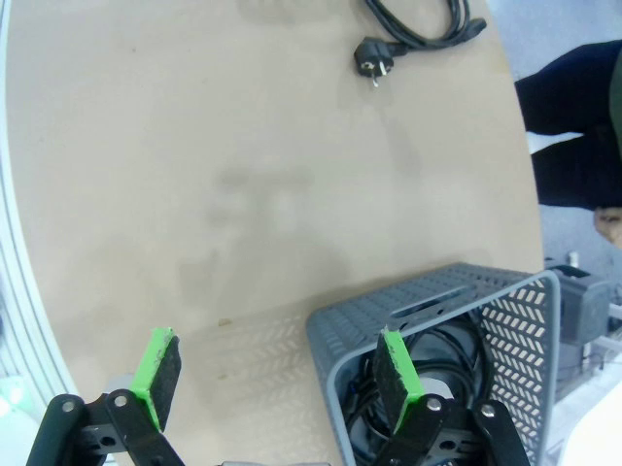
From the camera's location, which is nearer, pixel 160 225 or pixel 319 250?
pixel 160 225

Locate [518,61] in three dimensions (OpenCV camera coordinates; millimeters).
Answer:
(983, -850, 1316)

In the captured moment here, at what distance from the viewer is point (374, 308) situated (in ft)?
1.010

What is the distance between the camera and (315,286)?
13.54 inches

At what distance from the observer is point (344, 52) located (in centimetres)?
32.5

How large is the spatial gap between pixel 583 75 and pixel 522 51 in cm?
111.9

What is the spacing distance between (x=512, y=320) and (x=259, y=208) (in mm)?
286

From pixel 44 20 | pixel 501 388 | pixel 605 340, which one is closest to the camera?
pixel 44 20

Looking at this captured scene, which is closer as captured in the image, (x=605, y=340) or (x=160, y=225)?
(x=160, y=225)

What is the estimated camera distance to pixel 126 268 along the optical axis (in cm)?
30.4

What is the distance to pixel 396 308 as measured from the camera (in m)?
0.290

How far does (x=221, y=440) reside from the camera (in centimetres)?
34.0

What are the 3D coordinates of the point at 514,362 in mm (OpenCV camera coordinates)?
(227, 135, 332)

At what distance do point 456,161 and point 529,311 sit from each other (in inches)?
7.03

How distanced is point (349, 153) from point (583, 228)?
182.8cm

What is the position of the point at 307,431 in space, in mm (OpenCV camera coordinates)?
(-4, 215, 360)

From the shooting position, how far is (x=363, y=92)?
1.093ft

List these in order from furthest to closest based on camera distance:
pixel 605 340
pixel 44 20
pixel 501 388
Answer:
pixel 605 340 > pixel 501 388 > pixel 44 20

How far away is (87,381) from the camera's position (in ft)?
0.995

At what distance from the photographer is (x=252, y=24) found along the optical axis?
0.303 meters

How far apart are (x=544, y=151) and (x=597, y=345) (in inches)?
66.94

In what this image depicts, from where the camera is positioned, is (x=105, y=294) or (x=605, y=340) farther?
(x=605, y=340)

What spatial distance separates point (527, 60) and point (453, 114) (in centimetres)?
150.6
